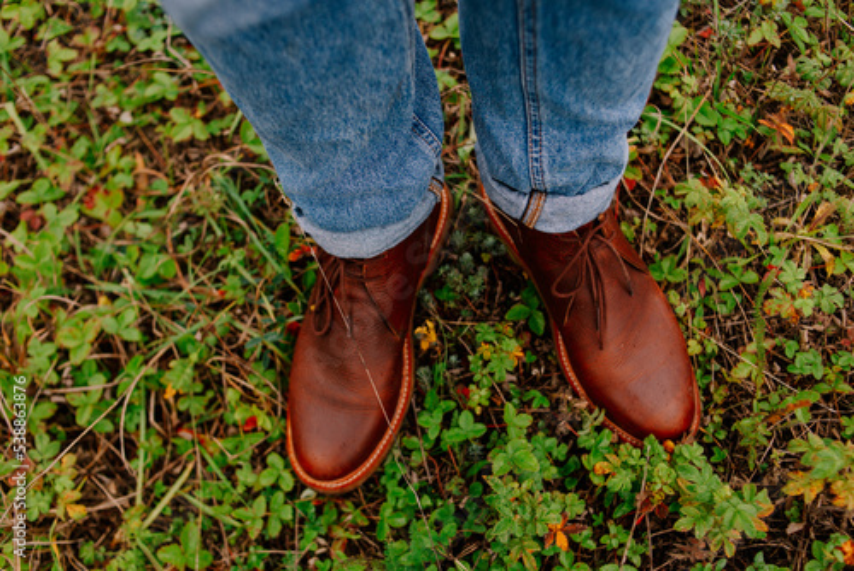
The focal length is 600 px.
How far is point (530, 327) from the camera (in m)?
0.56
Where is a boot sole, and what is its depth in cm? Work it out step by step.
Position in the image: (407, 375)
Edges: (332, 494), (451, 197)
Span in the image = √((451 - 332)² + (494 - 197)²) = 320 px
Physical span ≈ 27.5 cm
Depth = focal length × physical span / span in the image = 600 × 27.5 / 320 = 51.6 cm
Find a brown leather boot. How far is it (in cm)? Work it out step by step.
Position in the image: (359, 359)
Edges: (315, 486), (434, 182)
Span in the image = √((434 - 315)² + (486 - 182)²) = 326 px
Physical span ≈ 28.1 cm
Depth = focal length × physical span / span in the image = 600 × 28.1 / 326 = 51.7 cm
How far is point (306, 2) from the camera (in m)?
0.28
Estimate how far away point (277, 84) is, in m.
0.31
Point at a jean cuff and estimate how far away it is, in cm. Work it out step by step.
Position in the image: (371, 235)
Edges: (318, 245), (434, 207)
Span in the image = √((434 - 318)² + (245 - 207)²) = 122 px
Physical span ≈ 9.2 cm
Depth = focal length × physical span / span in the image = 600 × 9.2 / 122 = 45.2 cm
